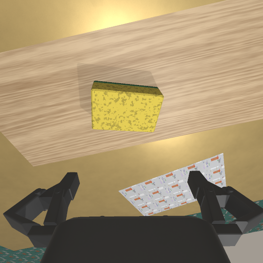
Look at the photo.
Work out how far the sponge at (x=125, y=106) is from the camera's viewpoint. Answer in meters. approximately 0.219m
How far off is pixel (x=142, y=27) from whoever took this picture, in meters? approximately 0.193m
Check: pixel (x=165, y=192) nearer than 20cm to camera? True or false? false
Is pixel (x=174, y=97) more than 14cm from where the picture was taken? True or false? true
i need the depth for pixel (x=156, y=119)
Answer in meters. approximately 0.239m
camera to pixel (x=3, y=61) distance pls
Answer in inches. approximately 7.9in
